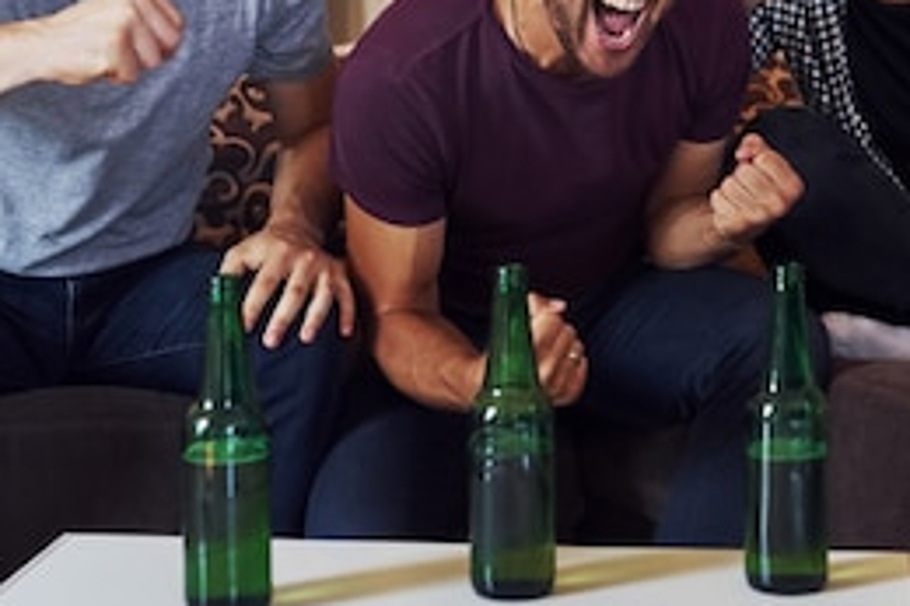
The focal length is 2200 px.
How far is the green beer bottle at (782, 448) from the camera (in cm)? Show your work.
Endpoints: (786, 262), (786, 595)
Actual size: about 24.1 cm
Size in pixels = 595 - 262 = 333 px
Depth = focal length * actual size / size in pixels = 2200 * 24.1 / 333 = 159.2 cm
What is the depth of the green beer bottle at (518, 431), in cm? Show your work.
Endpoints: (507, 264), (513, 600)
Actual size: about 24.4 cm
Size in pixels = sqrt((513 - 507)^2 + (600 - 264)^2) = 336 px
Depth = focal length * actual size / size in pixels = 2200 * 24.4 / 336 = 159.8 cm
